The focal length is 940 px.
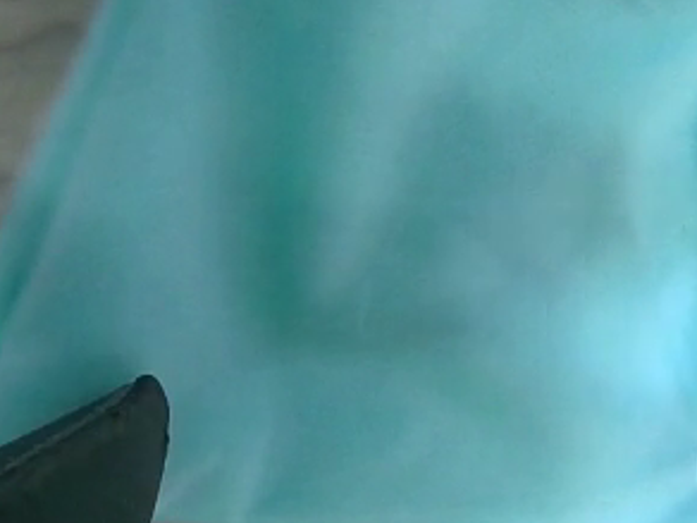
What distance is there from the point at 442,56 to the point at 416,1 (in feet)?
0.036

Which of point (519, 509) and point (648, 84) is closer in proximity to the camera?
point (648, 84)

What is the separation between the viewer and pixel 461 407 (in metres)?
0.206

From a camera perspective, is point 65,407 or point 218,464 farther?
point 218,464

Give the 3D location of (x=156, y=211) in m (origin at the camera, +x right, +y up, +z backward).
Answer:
(-0.032, 0.008, -0.164)

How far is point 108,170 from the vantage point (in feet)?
0.529

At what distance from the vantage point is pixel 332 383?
19.0 centimetres

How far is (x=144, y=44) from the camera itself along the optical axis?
154 mm

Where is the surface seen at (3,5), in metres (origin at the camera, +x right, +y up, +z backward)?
(-0.051, 0.038, -0.147)

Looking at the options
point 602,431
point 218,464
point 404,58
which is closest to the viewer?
point 404,58

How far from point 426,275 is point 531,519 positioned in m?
0.084

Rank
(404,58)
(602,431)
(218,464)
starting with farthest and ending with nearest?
1. (602,431)
2. (218,464)
3. (404,58)

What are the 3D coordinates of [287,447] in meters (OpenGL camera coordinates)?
(-0.012, -0.039, -0.195)

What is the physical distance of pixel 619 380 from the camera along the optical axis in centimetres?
21.7

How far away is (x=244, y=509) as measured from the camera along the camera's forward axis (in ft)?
0.657

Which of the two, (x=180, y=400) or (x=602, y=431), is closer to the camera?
(x=180, y=400)

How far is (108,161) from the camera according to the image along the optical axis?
161 millimetres

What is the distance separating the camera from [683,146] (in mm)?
187

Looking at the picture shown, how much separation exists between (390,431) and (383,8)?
91mm

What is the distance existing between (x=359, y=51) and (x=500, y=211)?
1.73 inches

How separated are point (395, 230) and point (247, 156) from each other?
3.2cm

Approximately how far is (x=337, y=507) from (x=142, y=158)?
92mm

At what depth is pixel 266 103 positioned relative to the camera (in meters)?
0.160
